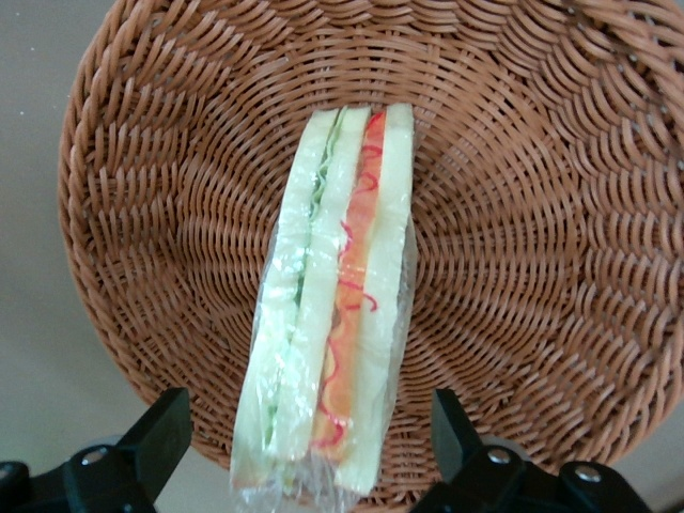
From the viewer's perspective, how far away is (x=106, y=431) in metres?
0.338

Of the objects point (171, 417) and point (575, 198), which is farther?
point (575, 198)

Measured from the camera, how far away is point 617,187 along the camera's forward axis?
0.173 meters

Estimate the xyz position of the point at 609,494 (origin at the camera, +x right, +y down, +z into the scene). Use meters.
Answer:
(0.058, 0.050, 0.090)

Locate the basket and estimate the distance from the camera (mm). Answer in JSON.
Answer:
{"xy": [556, 268], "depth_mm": 206}

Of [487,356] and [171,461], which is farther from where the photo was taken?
[487,356]

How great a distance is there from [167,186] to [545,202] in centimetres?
19.6

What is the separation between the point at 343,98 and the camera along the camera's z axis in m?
0.197

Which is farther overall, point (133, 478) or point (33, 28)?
point (33, 28)

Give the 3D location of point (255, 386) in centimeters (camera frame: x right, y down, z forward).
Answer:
(-2.9, 4.1, 13.6)

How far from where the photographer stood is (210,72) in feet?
0.641

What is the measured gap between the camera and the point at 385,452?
24.9cm

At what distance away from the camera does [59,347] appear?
1.031ft

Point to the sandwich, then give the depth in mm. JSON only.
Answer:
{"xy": [332, 322], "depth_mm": 139}

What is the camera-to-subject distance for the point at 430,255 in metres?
0.217

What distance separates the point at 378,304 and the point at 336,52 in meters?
0.123

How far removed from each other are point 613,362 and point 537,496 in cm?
11.7

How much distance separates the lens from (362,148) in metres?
0.161

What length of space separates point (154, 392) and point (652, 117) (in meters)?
0.265
